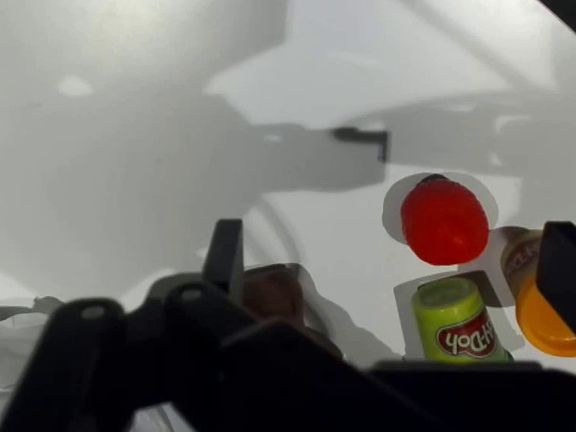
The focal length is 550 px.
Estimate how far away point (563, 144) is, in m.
0.295
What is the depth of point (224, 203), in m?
0.322
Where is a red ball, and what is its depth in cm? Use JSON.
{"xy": [442, 212], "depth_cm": 27.1}
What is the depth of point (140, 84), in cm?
30.4
